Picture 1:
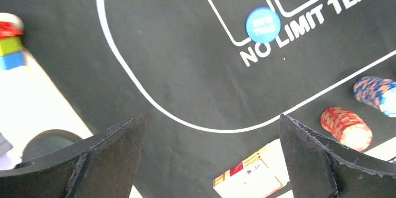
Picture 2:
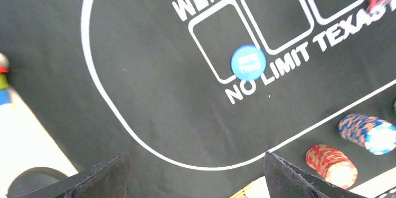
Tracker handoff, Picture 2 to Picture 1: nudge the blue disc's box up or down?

up

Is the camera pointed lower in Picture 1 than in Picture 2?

yes

